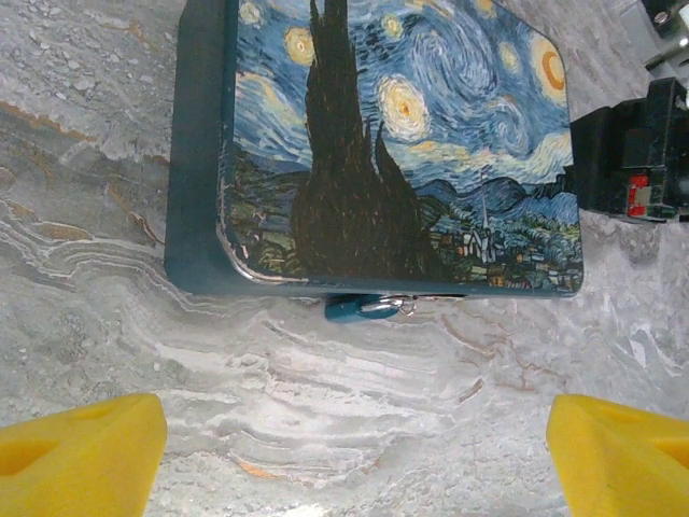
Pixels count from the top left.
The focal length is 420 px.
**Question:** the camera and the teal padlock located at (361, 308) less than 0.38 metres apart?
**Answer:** Yep

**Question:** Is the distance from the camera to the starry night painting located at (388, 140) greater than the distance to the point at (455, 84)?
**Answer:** Nope

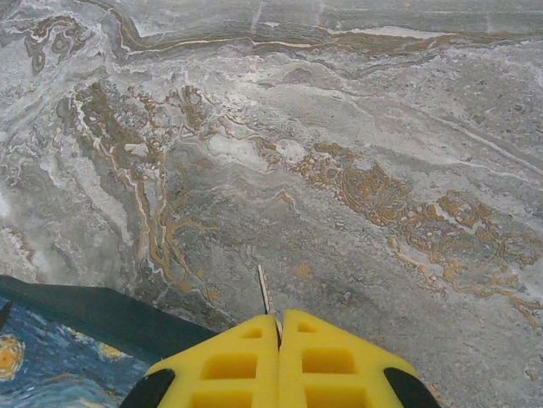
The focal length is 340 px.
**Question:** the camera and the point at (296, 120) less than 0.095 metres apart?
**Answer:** Nope

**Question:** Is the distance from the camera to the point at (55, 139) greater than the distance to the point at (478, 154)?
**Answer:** Yep

